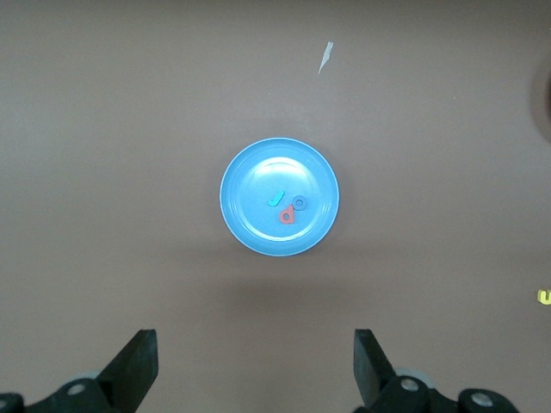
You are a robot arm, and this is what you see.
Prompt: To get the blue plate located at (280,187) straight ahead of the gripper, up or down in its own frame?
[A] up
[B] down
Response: [A] up

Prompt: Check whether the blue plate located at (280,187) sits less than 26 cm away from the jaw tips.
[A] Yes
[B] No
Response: [B] No

